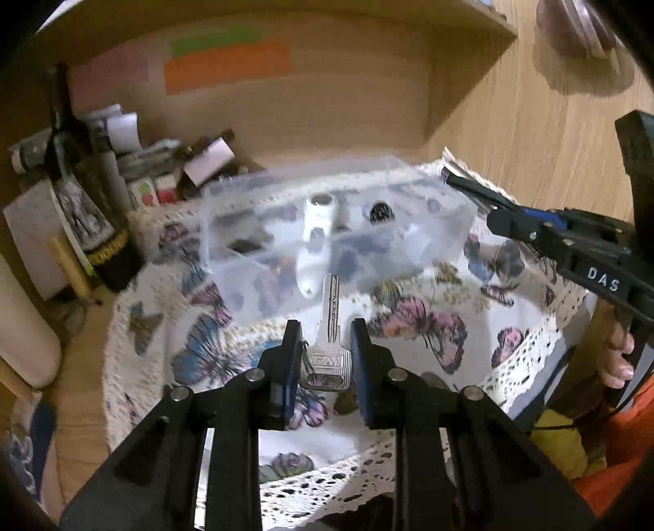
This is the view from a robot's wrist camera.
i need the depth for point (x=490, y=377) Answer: roughly 15 centimetres
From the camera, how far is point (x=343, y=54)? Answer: roughly 33 centimetres
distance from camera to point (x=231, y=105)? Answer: roughly 32 centimetres
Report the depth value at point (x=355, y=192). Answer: roughly 36 centimetres
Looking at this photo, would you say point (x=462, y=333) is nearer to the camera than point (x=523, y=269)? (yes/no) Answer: yes
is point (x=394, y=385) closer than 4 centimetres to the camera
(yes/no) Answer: no
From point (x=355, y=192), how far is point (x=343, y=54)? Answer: roughly 27 centimetres
